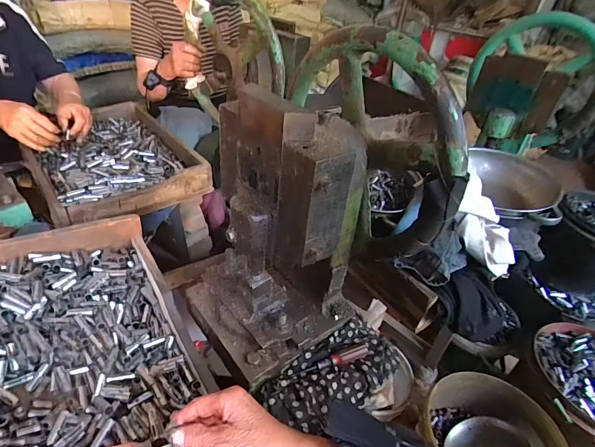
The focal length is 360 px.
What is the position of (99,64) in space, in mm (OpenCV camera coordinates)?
(-807, -649, 1472)

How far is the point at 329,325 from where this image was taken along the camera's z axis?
59.8cm

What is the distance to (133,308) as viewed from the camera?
58.3cm

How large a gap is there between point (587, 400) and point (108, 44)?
72.39 inches

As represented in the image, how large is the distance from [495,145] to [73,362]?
42.74 inches

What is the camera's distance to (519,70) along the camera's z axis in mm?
804

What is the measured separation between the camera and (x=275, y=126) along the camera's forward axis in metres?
0.388

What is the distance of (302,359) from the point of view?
1.835ft

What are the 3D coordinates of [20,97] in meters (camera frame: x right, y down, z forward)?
(-0.772, -0.351, 1.007)

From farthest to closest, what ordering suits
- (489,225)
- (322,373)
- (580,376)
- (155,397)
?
(580,376), (489,225), (322,373), (155,397)

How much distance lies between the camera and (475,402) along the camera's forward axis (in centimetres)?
78.1

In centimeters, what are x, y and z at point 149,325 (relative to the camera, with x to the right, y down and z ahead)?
(-23.3, 16.0, 56.9)

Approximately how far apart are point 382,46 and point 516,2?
210.3cm

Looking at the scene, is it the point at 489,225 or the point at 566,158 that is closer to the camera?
the point at 489,225

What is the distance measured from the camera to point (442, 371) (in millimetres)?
1064

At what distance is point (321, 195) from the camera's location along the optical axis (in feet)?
1.269

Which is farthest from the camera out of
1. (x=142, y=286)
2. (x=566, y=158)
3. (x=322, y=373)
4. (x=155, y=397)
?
(x=566, y=158)

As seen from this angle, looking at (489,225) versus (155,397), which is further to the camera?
(489,225)

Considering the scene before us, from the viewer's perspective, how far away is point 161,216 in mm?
871

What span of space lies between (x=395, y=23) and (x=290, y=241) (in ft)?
7.579

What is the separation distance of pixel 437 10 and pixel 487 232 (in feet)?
6.353

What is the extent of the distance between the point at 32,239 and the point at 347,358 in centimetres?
54.0

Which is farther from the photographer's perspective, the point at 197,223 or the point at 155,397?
the point at 197,223
